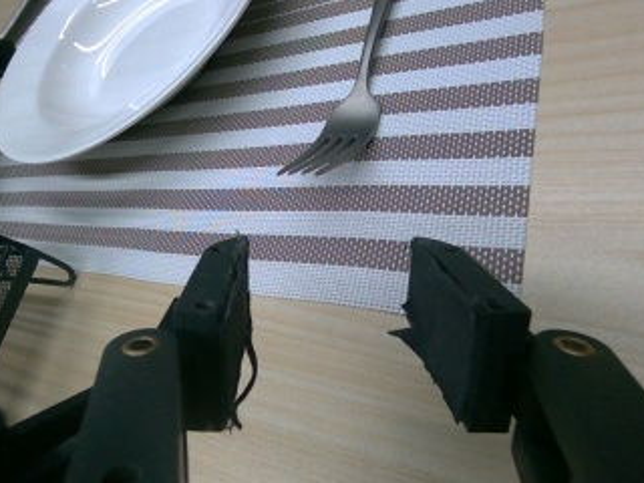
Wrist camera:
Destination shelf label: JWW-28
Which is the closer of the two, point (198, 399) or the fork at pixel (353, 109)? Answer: point (198, 399)
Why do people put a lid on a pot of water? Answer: A lid traps heat, so the water boils sooner.
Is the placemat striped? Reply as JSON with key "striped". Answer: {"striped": true}
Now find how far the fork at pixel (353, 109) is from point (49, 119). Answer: ~19.1 cm
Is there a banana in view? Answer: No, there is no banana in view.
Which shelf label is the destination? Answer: JWW-28
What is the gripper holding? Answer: The gripper is open and isn't holding anything.
